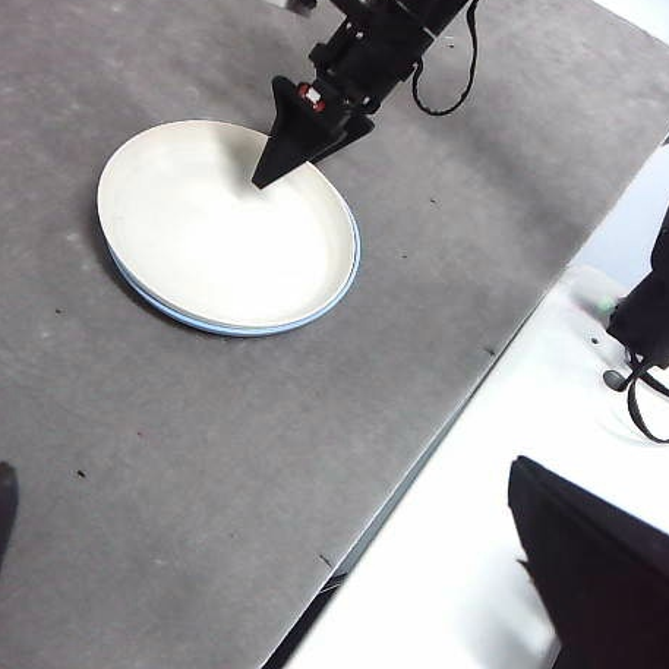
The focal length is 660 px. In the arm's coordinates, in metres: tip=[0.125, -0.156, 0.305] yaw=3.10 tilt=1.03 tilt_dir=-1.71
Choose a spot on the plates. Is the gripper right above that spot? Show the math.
Plates: at (210, 239)
Where the gripper would land: below the image
Error right in the image ≈ -0.005 m
Error up in the image ≈ 0.317 m
Image right, in the arm's axes = (cos(yaw), sin(yaw)) = (cos(3.10), sin(3.10)) = (-0.999, 0.042)
Image up, in the arm's axes = (-sin(yaw), cos(yaw)) = (-0.042, -0.999)
Move = error right × image right + error up × image up = -0.005 × (-0.999, 0.042) + 0.317 × (-0.042, -0.999) = (-0.008, -0.317) m
Goal = tip + move = (0.125, -0.156) + (-0.008, -0.317) = (0.117, -0.473) m
Length of the move = √((-0.008)² + (-0.317)²) = 0.317 m
Lined up (within 0.02 m)? 0.317 ≥ 0.02, so no
